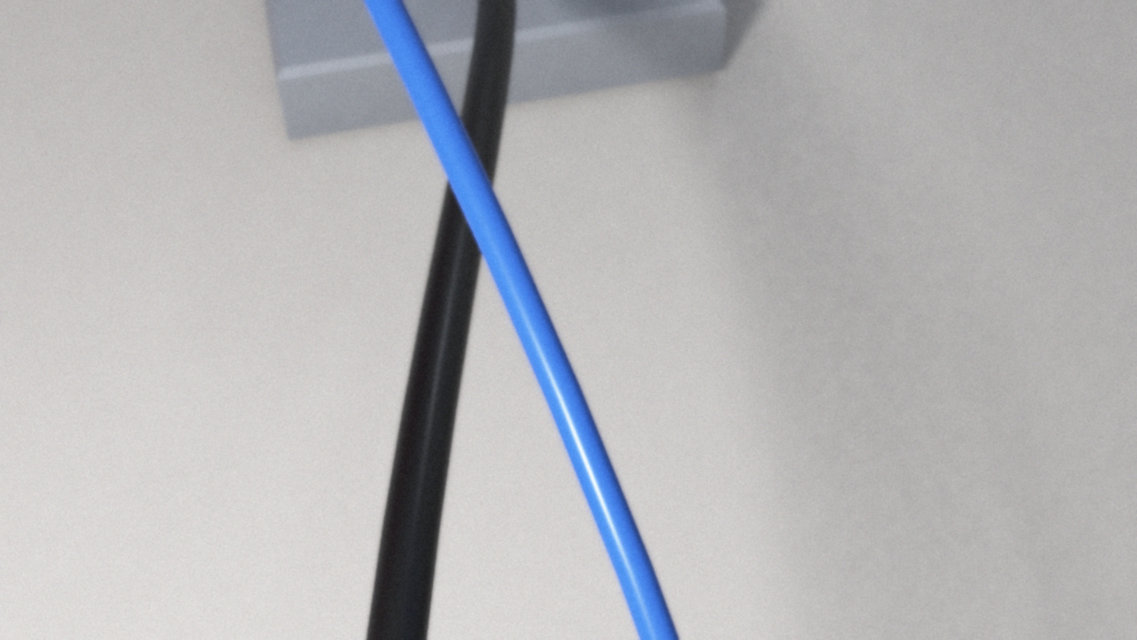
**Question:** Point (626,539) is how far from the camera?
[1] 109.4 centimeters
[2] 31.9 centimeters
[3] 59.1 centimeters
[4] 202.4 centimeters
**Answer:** [2]

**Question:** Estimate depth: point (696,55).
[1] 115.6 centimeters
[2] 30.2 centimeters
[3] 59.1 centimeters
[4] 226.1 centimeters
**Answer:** [3]

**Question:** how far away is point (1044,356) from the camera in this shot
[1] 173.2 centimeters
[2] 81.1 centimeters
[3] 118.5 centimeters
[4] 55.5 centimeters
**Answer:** [4]

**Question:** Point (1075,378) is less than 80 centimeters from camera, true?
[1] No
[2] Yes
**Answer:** [2]

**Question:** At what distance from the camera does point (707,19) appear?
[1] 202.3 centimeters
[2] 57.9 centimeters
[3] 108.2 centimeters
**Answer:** [2]

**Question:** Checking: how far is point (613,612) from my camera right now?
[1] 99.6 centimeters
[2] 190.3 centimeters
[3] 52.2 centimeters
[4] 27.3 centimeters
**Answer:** [3]

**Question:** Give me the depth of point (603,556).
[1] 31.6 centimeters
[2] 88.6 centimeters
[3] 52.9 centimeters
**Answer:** [3]

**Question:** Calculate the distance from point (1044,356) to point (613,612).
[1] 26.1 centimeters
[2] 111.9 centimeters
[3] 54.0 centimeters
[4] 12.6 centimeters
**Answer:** [4]

